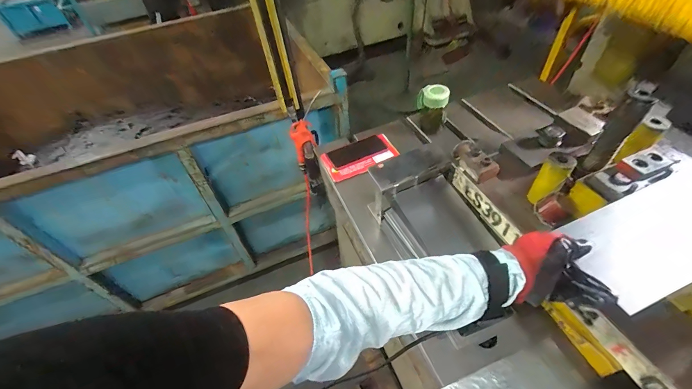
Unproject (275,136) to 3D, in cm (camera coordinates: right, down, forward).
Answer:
(-26.6, -21.6, 117.9)

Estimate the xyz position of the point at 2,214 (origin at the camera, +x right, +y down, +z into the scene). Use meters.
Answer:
(-1.097, 0.065, 0.988)

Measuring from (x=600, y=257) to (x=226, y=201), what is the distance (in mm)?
1246

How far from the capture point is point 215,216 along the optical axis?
51.63 inches

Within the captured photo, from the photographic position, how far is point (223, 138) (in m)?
1.10

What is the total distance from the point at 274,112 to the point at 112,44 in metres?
1.22

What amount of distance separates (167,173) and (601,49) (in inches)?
59.60

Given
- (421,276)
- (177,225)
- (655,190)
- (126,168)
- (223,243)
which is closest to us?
(421,276)

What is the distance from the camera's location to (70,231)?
1116 mm

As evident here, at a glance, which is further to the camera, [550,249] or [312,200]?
[312,200]

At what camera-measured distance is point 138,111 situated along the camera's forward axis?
5.975 feet

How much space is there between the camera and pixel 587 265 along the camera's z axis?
0.40 meters

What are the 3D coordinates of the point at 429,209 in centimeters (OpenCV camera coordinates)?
(17.2, 3.2, 65.6)

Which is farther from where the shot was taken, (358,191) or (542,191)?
(358,191)

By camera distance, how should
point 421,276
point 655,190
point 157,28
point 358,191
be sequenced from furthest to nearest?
point 157,28 → point 358,191 → point 655,190 → point 421,276

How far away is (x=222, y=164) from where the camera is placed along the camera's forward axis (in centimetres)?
120.4

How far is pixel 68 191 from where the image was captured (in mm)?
1015

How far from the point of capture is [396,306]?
0.31 meters

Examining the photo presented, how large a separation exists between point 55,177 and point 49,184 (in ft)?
0.12

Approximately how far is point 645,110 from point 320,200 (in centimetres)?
121.0

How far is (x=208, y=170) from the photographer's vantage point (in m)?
1.21

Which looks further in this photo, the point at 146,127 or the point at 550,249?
the point at 146,127

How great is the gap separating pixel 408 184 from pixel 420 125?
0.36 meters
